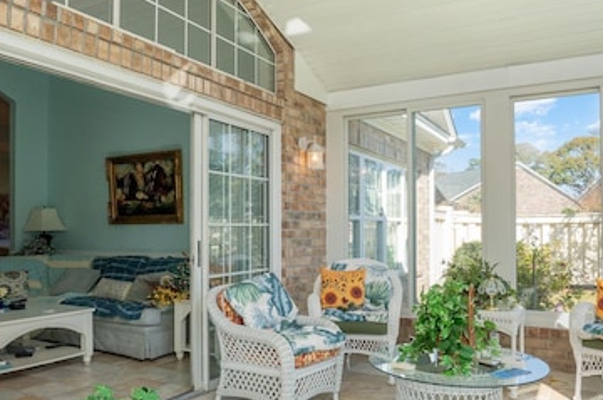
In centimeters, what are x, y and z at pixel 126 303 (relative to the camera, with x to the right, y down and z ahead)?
(-169, 100, 524)

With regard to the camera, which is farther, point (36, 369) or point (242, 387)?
point (36, 369)

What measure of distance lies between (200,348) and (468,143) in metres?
3.05

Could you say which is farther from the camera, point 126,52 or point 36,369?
point 36,369

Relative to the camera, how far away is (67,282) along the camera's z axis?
20.6 feet

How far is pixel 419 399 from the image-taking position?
3.03 meters

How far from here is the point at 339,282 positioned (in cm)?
475

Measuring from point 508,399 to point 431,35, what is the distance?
9.45 ft

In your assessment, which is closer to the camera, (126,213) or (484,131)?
(484,131)

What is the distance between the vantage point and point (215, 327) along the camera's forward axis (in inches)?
153

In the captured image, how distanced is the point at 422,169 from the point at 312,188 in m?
1.08

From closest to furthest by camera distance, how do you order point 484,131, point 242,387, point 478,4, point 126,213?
point 242,387 → point 478,4 → point 484,131 → point 126,213

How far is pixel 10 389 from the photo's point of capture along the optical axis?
405 cm

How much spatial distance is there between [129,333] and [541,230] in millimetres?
3789

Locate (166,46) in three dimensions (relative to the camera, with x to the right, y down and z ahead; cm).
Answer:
(-92, -104, 379)

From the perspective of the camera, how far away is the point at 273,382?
3.49 metres

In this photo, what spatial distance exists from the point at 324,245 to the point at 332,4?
90.4 inches

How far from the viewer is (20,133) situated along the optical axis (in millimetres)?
7089

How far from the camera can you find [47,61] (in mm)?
2941

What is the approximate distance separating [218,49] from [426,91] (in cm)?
205

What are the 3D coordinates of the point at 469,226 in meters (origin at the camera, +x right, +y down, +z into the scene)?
(1.54, 0.25, 5.24)

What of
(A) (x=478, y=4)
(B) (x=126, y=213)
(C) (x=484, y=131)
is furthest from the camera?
(B) (x=126, y=213)

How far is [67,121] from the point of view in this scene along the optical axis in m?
7.27
